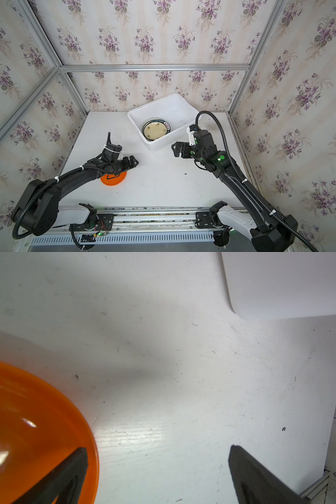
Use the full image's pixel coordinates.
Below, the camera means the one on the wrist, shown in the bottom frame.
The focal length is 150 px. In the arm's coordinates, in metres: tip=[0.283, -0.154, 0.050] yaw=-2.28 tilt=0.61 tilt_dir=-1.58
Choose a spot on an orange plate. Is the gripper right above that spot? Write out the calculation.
Orange plate: at (9, 423)
Spot straight below the gripper: (135, 427)
Gap right in the image: about -0.080 m
Gap up in the image: about 0.022 m
Image right, in the arm's axes = (cos(yaw), sin(yaw)) = (cos(-2.28), sin(-2.28)) = (-0.651, -0.759)
Image up, in the arm's axes = (-sin(yaw), cos(yaw)) = (0.759, -0.651)
Move = gap right * image right + gap up * image up = -0.080 * (-0.651, -0.759) + 0.022 * (0.759, -0.651) = (0.069, 0.046) m
Goal = tip + move = (0.283, -0.154) + (0.069, 0.046) = (0.352, -0.108) m
Distance to move = sqrt(0.069^2 + 0.046^2) = 0.083 m
Lined up (within 0.02 m)? 0.083 >= 0.02, so no
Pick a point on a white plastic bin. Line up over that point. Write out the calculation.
White plastic bin: at (292, 275)
Spot straight below the gripper: (135, 427)
Gap right in the image: about 0.096 m
Gap up in the image: about 0.114 m
Image right, in the arm's axes = (cos(yaw), sin(yaw)) = (cos(-2.28), sin(-2.28)) = (-0.651, -0.759)
Image up, in the arm's axes = (-sin(yaw), cos(yaw)) = (0.759, -0.651)
Move = gap right * image right + gap up * image up = 0.096 * (-0.651, -0.759) + 0.114 * (0.759, -0.651) = (0.024, -0.147) m
Goal = tip + move = (0.283, -0.154) + (0.024, -0.147) = (0.307, -0.301) m
Distance to move = sqrt(0.024^2 + (-0.147)^2) = 0.149 m
Lined up to begin with (within 0.02 m)? 0.149 >= 0.02, so no
